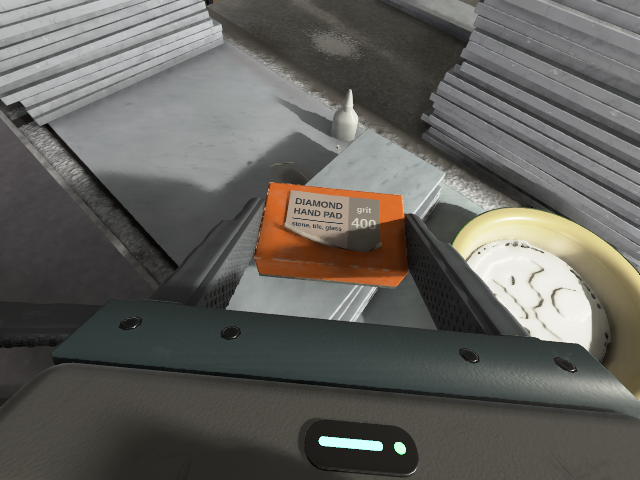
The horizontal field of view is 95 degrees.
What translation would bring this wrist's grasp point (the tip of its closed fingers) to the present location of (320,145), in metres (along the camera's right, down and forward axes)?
(-0.008, -0.117, 0.196)

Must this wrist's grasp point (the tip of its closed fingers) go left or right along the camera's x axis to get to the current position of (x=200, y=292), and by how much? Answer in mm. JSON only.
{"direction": "left", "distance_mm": 51}

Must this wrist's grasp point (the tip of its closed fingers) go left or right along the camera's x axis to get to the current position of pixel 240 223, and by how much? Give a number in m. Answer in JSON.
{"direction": "left", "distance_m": 0.052}

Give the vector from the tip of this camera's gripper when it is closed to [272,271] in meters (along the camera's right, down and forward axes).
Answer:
(-0.040, 0.034, -0.016)

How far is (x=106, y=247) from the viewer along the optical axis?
44.82 inches

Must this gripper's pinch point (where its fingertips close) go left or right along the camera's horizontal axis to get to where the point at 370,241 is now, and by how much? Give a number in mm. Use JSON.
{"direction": "right", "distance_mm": 23}

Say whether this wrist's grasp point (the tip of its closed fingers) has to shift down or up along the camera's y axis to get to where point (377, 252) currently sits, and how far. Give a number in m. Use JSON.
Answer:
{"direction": "down", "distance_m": 0.021}

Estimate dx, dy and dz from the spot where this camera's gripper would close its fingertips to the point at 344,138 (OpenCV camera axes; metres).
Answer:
(0.025, -0.127, 0.197)

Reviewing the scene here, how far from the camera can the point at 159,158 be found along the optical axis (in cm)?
37.4

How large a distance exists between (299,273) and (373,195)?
74 millimetres

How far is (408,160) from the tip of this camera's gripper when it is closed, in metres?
0.158

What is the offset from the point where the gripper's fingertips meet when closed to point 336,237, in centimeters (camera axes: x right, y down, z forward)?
(0.1, 1.1, -2.2)

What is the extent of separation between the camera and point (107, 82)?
417 millimetres

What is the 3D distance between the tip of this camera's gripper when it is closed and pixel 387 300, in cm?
13.4

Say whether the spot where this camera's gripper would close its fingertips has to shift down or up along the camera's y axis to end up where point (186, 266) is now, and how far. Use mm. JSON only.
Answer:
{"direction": "down", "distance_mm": 23}

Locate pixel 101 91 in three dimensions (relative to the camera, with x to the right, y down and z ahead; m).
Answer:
(-0.309, -0.210, 0.416)

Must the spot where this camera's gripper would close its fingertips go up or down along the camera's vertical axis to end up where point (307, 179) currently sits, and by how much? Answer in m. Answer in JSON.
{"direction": "up", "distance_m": 0.064}

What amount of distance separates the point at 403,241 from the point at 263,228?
89 millimetres

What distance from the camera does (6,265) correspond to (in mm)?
1078

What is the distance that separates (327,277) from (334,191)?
2.34 inches
